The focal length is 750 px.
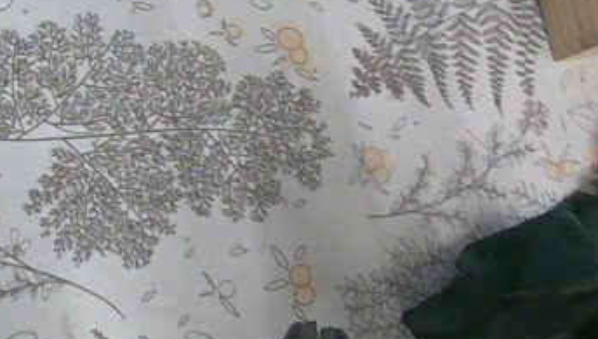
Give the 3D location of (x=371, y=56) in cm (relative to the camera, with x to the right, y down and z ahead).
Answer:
(3.1, -4.8, 32.8)

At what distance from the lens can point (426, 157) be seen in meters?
0.332

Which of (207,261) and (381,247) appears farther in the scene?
(381,247)

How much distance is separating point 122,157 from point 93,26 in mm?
47

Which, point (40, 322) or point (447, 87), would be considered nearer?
point (40, 322)

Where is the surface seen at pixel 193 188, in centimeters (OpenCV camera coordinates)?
(-3.9, 0.8, 28.0)

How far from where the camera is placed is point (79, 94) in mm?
268

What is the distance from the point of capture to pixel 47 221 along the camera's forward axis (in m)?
0.255

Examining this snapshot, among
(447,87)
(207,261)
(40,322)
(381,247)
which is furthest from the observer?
(447,87)

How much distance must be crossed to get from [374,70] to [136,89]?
105mm

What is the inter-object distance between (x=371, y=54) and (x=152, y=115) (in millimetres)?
102

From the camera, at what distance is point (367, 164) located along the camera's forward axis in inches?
12.48

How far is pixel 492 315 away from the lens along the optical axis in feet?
0.959

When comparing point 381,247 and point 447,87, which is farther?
point 447,87

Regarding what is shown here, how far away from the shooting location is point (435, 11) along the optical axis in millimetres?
349

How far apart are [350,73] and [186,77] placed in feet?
0.238

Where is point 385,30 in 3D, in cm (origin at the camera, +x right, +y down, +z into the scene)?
(3.8, -6.0, 33.4)

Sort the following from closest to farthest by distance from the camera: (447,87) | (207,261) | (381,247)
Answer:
(207,261) → (381,247) → (447,87)

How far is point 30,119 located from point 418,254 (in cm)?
16.4

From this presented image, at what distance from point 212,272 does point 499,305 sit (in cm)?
11.7

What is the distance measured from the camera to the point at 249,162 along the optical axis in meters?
0.292

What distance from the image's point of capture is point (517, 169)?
0.355m

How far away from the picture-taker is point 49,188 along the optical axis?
257mm
